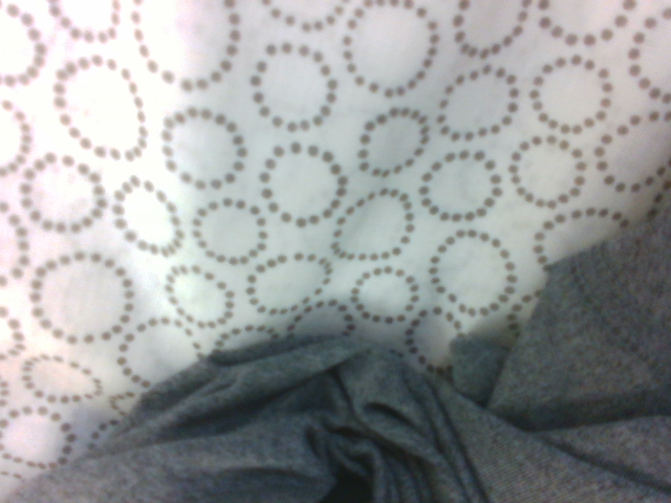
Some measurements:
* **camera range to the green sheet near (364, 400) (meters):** not in the image
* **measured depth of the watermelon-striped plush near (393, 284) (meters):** not in the image
* **circle-patterned sheet (x, y):** (315, 189)
